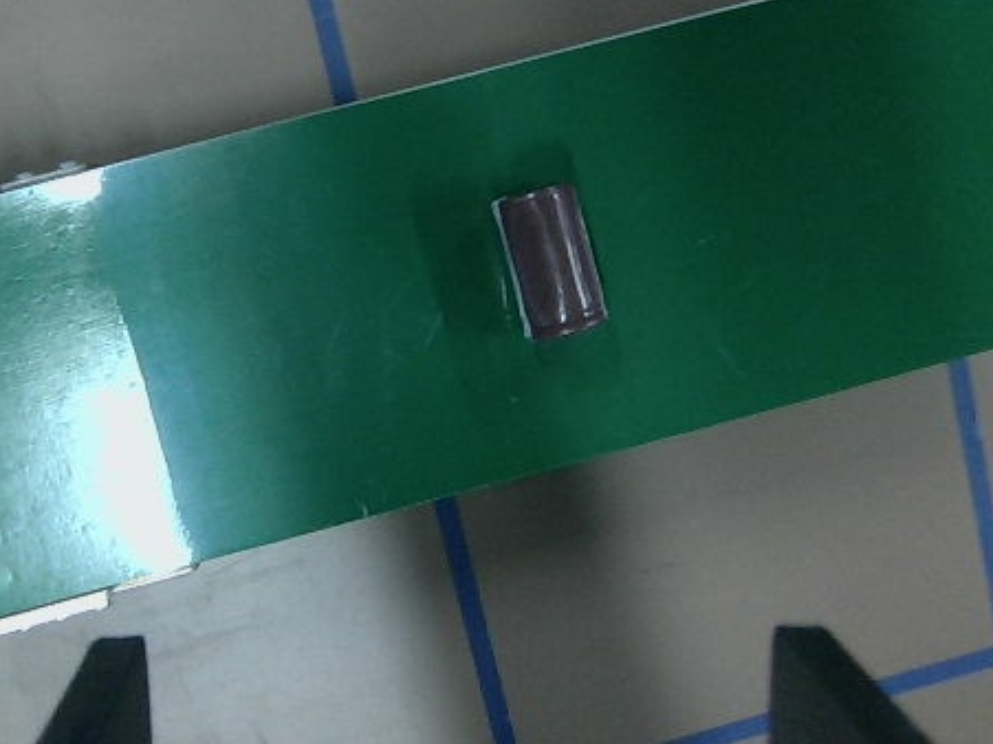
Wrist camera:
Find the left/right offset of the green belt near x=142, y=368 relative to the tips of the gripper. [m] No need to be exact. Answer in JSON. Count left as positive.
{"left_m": 0.10}
